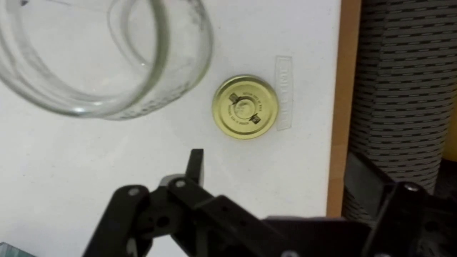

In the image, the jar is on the left.
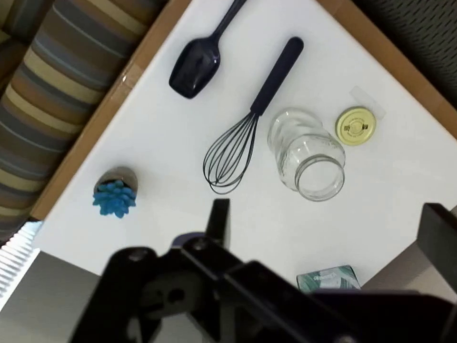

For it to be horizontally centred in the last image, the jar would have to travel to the left.
